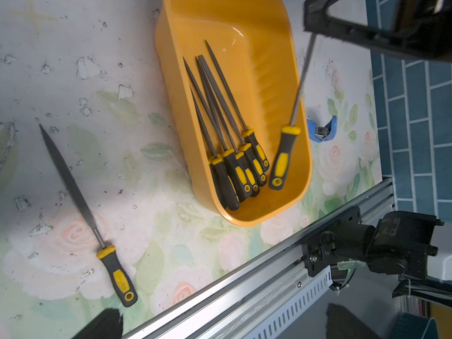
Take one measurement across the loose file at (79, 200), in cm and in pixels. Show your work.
Real span ≈ 17.1 cm
Opposite edges: (44, 129), (132, 305)
Span in pixels = √((132 - 44)² + (305 - 129)²) = 197 px
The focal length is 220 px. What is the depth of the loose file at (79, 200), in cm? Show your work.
Depth = focal length × real span / span in pixels = 220 × 17.1 / 197 = 19.1 cm
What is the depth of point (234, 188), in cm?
25.9
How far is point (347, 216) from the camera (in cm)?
45.2
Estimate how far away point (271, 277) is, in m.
0.342
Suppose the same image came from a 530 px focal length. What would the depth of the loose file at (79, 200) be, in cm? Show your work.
Depth = focal length × real span / span in pixels = 530 × 17.1 / 197 = 46.0 cm
